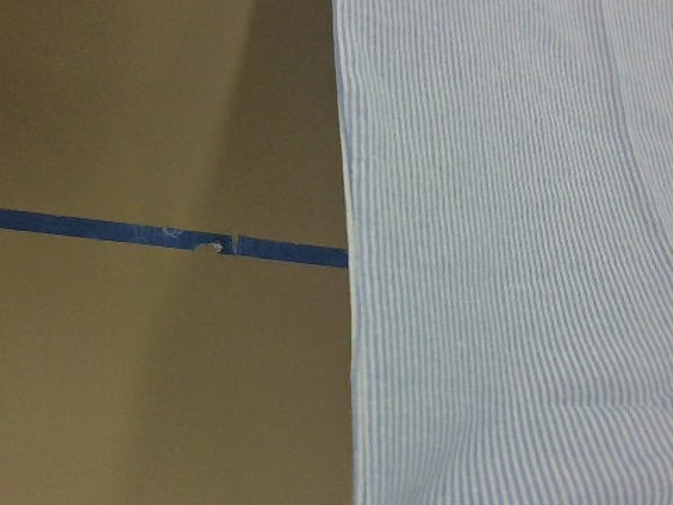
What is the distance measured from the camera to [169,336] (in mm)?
336

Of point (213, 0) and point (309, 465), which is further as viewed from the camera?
point (309, 465)

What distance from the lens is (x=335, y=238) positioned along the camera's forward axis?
337 millimetres

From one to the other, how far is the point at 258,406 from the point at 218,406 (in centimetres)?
2.1

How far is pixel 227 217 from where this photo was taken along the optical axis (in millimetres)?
328

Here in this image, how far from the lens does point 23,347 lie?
32.7 centimetres

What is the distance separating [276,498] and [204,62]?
0.235 meters

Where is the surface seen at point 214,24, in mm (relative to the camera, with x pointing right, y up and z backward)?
(-58, 109, -312)

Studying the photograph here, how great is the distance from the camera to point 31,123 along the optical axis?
309 millimetres

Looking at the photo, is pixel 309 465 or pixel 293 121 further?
pixel 309 465

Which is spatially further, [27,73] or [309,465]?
[309,465]

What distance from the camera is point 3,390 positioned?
0.329 m

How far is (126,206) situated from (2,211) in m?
0.060

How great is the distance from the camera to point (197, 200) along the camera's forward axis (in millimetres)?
325

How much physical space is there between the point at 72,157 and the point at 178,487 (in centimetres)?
18.4

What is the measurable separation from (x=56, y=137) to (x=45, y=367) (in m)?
0.117

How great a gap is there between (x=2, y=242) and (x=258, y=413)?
157mm

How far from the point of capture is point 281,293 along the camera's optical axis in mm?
339

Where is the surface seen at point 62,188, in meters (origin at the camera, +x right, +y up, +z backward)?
(-0.135, 0.032, -0.316)

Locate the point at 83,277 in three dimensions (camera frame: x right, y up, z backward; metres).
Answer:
(-0.128, -0.013, -0.325)

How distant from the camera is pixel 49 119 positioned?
0.310m
